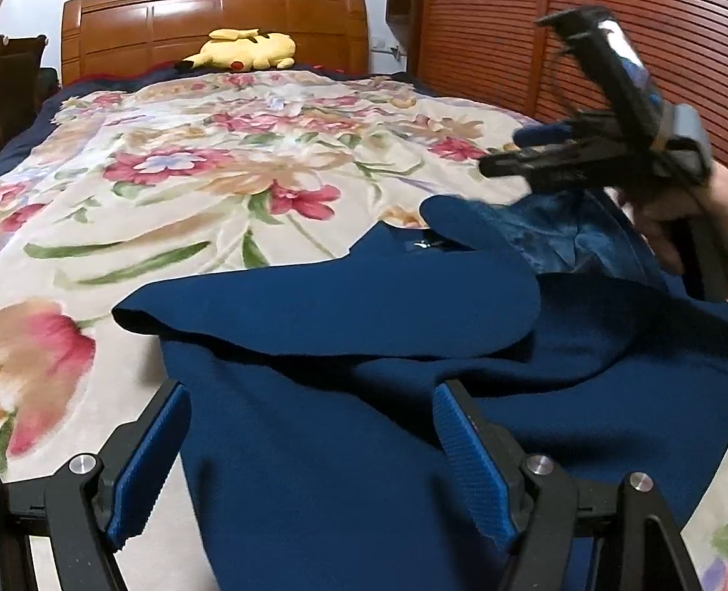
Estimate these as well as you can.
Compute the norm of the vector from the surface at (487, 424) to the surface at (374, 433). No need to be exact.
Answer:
About 8 centimetres, straight-line.
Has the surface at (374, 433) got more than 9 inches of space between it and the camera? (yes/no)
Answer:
no
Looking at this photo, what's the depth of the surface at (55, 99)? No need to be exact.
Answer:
Somewhere near 90 centimetres.
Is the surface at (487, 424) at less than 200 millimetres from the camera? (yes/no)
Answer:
yes
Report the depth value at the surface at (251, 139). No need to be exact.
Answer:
Approximately 62 centimetres.
